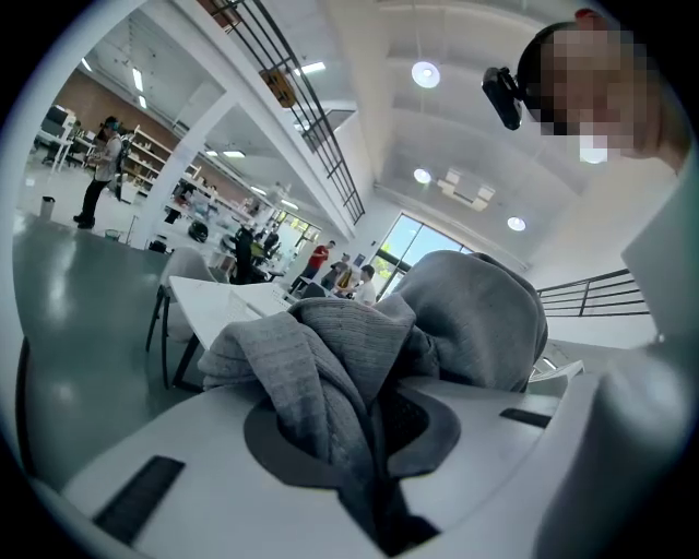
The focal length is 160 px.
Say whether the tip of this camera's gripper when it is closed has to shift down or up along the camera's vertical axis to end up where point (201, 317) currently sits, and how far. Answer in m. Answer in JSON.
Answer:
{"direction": "down", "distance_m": 0.105}

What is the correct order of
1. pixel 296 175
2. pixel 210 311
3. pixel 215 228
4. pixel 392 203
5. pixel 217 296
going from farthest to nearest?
pixel 392 203 > pixel 296 175 > pixel 215 228 > pixel 217 296 > pixel 210 311

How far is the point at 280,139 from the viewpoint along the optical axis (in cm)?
216.4

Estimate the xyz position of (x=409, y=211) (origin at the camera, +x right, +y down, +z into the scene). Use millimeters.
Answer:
(2292, -2693, 5836)

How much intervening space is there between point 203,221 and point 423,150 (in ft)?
18.248

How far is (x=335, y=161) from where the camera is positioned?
12.237 ft

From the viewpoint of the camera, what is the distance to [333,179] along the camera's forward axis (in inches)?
159.56

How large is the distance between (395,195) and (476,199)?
2.789 meters

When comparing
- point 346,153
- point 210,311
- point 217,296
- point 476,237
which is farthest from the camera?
point 476,237

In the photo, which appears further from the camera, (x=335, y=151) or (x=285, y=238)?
(x=285, y=238)

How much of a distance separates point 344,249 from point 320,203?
227.7 cm

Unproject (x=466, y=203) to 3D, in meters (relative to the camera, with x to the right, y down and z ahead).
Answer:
(3.809, -2.525, 4.389)

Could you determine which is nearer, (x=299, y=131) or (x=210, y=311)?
(x=210, y=311)

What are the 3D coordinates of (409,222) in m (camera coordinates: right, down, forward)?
(2.283, -2.265, 5.890)

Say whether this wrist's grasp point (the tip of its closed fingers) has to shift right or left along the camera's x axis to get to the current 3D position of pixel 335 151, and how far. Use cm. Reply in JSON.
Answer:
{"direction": "left", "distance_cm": 34.0}

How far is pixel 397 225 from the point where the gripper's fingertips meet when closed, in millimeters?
6491

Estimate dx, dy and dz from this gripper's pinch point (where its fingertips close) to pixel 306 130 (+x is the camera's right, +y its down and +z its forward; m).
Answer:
(-0.877, -3.135, 2.499)

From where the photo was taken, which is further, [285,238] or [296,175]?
[285,238]

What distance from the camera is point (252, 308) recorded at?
20.26 inches

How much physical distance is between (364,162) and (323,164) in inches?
74.57

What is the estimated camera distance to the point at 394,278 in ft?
18.494

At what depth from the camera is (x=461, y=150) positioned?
306.5 centimetres

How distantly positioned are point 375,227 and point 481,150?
13.481ft

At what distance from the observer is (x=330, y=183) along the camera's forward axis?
12.280ft

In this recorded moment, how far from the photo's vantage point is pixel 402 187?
5.432 meters

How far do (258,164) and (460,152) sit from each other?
5.310 m

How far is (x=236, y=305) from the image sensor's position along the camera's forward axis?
519 mm
